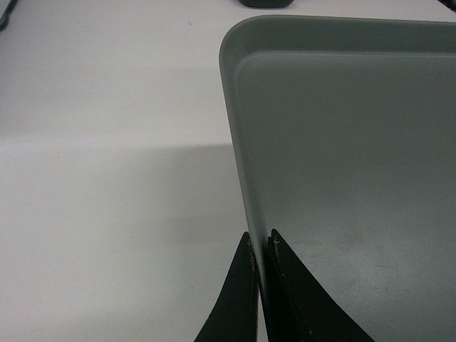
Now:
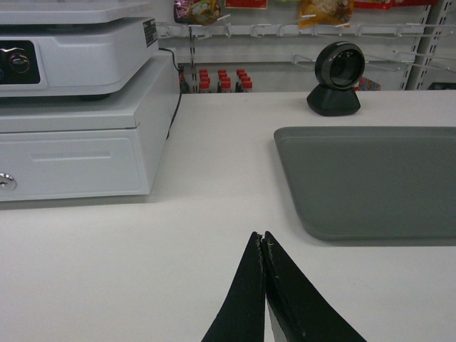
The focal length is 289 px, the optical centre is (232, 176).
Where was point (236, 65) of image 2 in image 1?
out of view
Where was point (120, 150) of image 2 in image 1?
out of view
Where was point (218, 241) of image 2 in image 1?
[42, 220]
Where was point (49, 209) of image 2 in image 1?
out of view
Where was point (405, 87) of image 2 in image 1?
out of view
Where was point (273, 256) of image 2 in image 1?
on the gripper
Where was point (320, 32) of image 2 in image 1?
out of view
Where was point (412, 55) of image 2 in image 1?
out of view
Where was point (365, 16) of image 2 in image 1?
out of view
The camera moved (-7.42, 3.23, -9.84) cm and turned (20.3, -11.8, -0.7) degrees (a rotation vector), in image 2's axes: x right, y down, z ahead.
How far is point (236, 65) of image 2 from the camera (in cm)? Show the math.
Same point in image 1: out of view, so can't triangulate
Estimated depth ≈ 117.5 cm
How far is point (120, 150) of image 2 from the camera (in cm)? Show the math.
Same point in image 1: out of view, so can't triangulate
Estimated depth ≈ 30.1 cm
